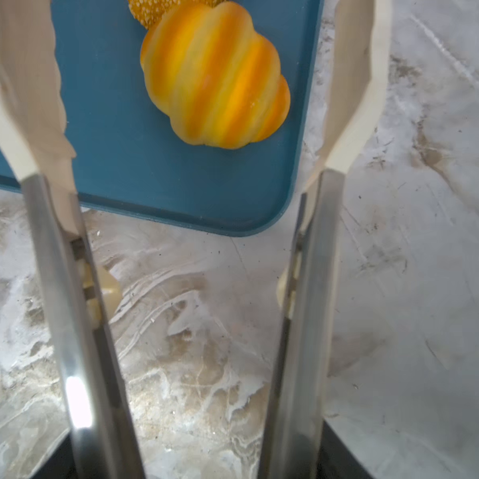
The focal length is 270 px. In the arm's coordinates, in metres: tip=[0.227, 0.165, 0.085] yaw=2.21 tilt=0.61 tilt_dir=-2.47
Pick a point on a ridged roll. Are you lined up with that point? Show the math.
Ridged roll: pixel (212, 79)
Where the gripper would land, going straight down: (200, 342)
Gap right in the picture: about 0.008 m
Gap up in the picture: about 0.128 m
Picture right, in the arm's axes = (cos(yaw), sin(yaw)) = (cos(2.21), sin(2.21)) = (-0.597, 0.803)
Picture up, in the arm's axes = (-sin(yaw), cos(yaw)) = (-0.803, -0.597)
Move = gap right * picture right + gap up * picture up = 0.008 * (-0.597, 0.803) + 0.128 * (-0.803, -0.597) = (-0.108, -0.070) m
Goal = tip + move = (0.227, 0.165) + (-0.108, -0.070) = (0.119, 0.095) m
Length of the move = sqrt((-0.108)^2 + (-0.070)^2) = 0.129 m
Lined up (within 0.02 m)? 0.129 >= 0.02, so no
